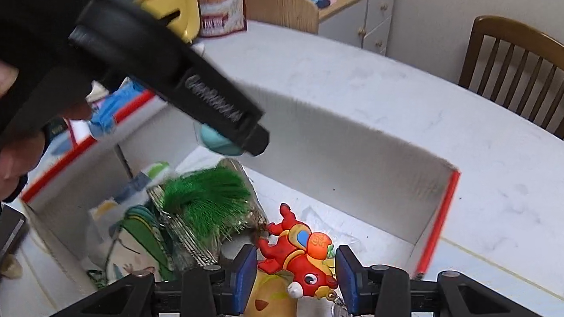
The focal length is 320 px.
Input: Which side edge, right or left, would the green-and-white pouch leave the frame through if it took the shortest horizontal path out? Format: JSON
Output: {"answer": "left"}
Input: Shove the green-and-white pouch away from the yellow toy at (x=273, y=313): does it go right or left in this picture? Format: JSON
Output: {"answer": "left"}
